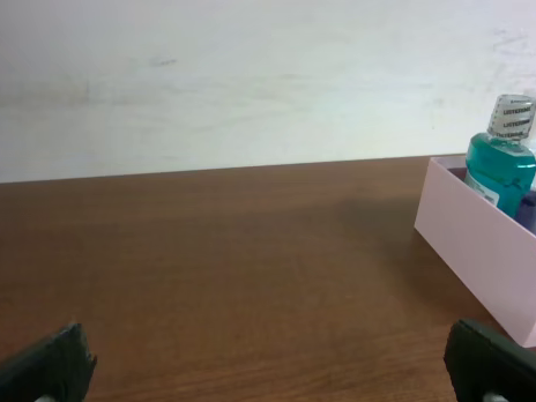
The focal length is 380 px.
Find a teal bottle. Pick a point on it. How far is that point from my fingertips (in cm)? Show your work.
Where the fingertips would meet: pixel (269, 341), depth ≈ 9.5 cm
Teal bottle: pixel (500, 161), depth ≈ 32.9 cm
Forward = object depth - fingertip depth = 32.9 - 9.5 = 23.4 cm
Right of the fingertips ≈ 20.2 cm
Down from the fingertips ≈ -7.6 cm
Distance = √(forward² + right² + down²) = √(23.4² + 20.2² + (-7.6)²) = 31.8 cm
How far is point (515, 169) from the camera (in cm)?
32.0
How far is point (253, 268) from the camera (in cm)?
39.9
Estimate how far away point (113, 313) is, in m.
0.341
